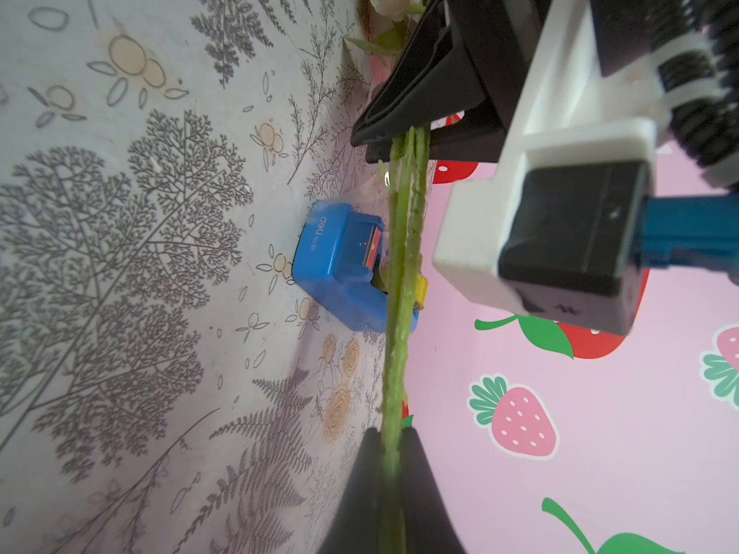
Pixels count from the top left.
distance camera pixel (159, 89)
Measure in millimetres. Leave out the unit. 113
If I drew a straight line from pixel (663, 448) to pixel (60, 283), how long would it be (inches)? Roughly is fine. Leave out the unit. 18
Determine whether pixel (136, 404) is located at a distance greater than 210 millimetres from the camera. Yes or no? no
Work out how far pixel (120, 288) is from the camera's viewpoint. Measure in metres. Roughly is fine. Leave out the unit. 0.11
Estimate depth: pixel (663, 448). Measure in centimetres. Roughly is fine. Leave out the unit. 29
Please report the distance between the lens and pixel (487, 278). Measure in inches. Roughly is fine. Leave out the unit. 3
